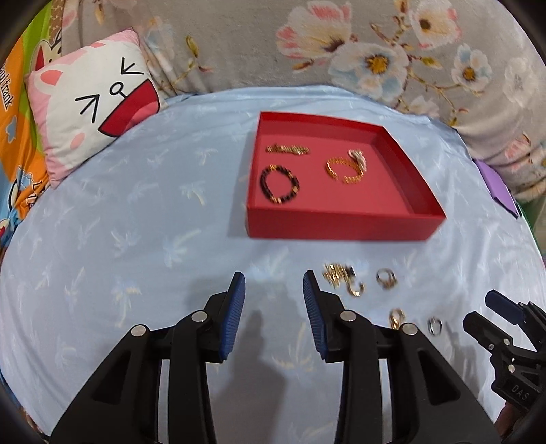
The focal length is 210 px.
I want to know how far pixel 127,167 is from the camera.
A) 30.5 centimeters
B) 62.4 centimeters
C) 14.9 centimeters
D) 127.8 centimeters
A

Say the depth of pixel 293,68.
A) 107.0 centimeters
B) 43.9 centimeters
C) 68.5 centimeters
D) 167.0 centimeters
B

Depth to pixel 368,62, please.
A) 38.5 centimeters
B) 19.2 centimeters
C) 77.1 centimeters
A

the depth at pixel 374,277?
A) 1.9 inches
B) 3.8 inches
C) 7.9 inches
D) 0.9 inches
C

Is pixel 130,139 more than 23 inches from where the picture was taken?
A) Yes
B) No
B

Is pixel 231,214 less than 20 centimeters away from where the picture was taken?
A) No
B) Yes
A

